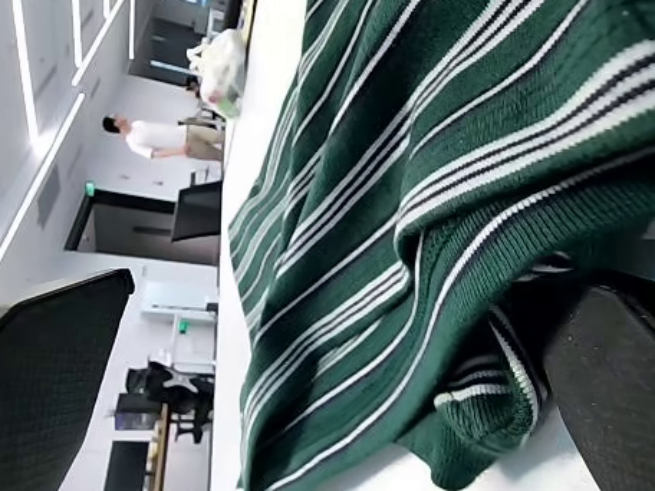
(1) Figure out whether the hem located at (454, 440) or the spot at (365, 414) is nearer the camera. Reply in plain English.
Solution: Depth-wise, of the spot at (365, 414) and the hem located at (454, 440), the nearer is the hem located at (454, 440).
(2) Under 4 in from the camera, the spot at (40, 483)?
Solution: yes
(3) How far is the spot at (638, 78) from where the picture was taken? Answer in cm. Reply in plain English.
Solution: In camera coordinates, the spot at (638, 78) has a depth of 7.0 cm.
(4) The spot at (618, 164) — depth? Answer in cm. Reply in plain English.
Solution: In camera coordinates, the spot at (618, 164) has a depth of 7.4 cm.
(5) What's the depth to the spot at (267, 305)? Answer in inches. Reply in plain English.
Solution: The depth of the spot at (267, 305) is 7.9 in.
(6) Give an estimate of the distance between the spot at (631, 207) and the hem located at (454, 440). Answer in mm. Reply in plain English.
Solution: The distance of the spot at (631, 207) from the hem located at (454, 440) is about 62 mm.
